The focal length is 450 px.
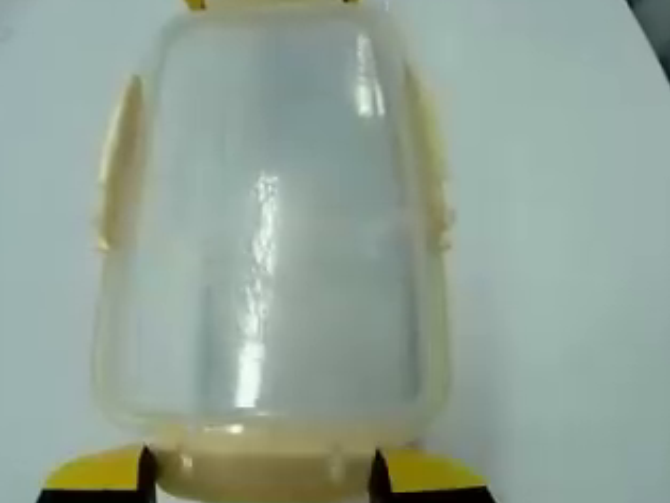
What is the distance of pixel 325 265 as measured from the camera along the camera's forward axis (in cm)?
18.2

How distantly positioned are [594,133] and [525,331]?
13.4 cm

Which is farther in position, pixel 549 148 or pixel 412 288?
pixel 549 148

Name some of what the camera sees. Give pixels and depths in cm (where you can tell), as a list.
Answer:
- round white table [572, 258]: 22.3 cm
- clear plastic food container [272, 237]

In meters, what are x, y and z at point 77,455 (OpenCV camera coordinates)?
(-0.145, 0.122, 0.214)

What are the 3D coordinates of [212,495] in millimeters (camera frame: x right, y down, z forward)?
(-31, 68, 108)

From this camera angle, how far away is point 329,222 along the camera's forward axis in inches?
7.32

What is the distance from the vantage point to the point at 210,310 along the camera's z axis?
7.11 inches

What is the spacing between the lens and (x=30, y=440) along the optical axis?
21.8 cm

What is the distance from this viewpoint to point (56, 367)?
0.232m

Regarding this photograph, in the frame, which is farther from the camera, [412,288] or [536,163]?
[536,163]

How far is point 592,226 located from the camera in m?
0.227

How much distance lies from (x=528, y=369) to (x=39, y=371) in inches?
11.11

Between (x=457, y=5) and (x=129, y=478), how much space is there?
0.337 meters

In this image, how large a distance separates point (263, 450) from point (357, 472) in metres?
0.026

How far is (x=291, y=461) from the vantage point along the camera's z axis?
4.32 inches

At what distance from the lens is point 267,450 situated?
0.360 ft

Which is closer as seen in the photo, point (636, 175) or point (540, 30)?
point (636, 175)
